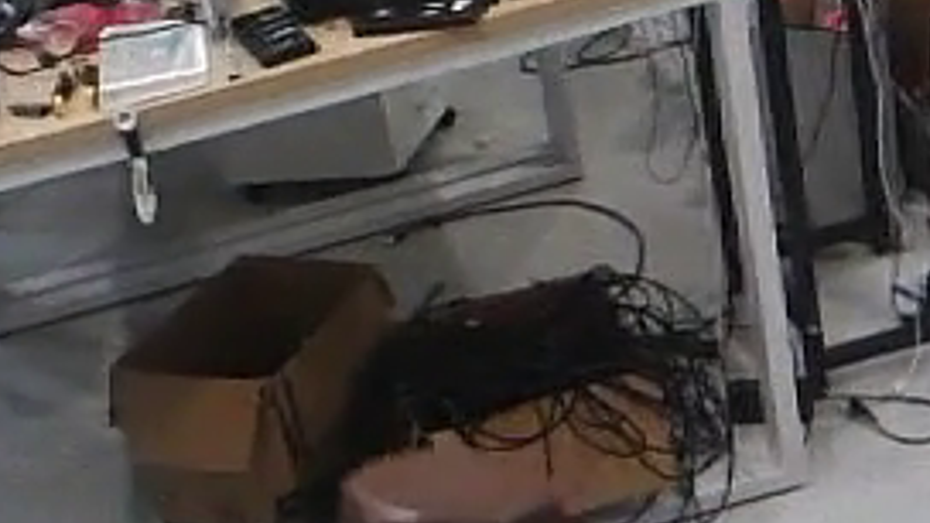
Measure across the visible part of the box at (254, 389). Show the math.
Real size ~ 45.4 cm
Opposite edges: (149, 495), (374, 270)
Apparent size = sqrt((374 - 149)**2 + (495 - 270)**2) = 318 px
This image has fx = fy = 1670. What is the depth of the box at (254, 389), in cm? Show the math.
Depth = focal length * real size / apparent size = 1670 * 45.4 / 318 = 238.4 cm
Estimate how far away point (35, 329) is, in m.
3.131
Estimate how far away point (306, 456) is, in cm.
226.9
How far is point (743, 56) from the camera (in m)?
1.954
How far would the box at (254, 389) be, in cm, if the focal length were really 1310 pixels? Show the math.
Depth = focal length * real size / apparent size = 1310 * 45.4 / 318 = 187.0 cm
